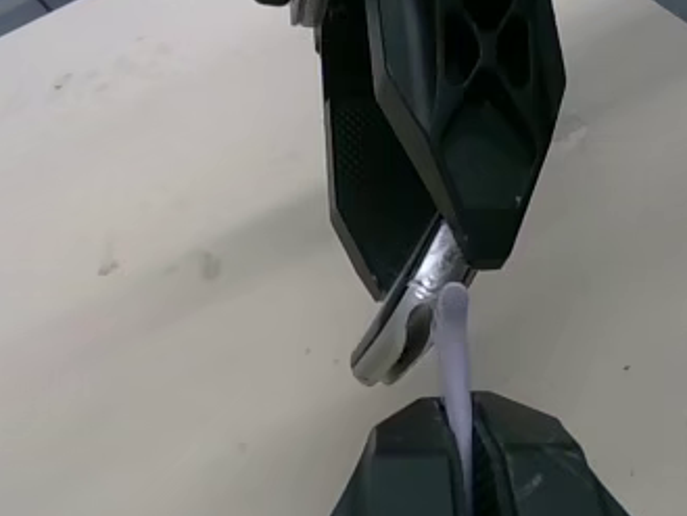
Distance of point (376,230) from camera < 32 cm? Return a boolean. true
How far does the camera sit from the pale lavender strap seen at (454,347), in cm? roughly 9.2 cm
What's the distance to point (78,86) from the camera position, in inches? roughly 21.1 in
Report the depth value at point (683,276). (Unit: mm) roughly 231 mm
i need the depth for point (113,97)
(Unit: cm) roughly 50.0 cm
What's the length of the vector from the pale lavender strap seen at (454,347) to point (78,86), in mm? roughly 493 mm
